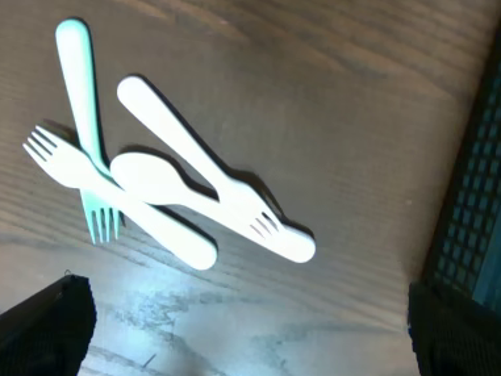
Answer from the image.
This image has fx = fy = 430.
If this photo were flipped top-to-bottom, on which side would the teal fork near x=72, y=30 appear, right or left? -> Left.
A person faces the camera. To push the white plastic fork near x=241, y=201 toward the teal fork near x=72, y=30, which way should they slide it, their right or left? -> Right.
